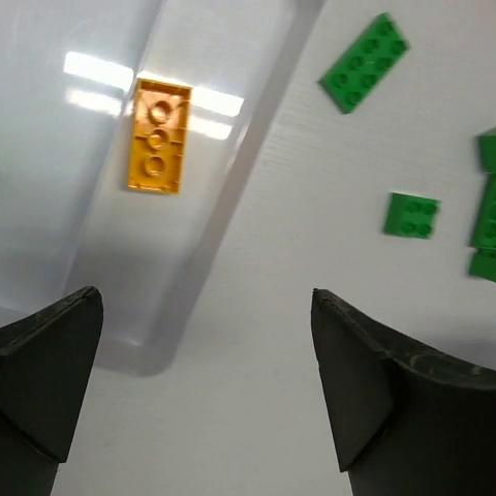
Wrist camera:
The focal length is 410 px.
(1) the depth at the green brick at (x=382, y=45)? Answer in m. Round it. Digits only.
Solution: 0.28
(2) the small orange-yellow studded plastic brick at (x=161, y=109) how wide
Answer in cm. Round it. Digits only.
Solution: 3
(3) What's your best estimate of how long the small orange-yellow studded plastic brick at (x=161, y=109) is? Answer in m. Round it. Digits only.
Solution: 0.06
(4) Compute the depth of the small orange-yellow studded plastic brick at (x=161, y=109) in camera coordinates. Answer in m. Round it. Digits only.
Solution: 0.24
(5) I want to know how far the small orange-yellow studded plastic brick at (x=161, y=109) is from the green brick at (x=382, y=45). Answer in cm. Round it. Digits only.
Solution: 17
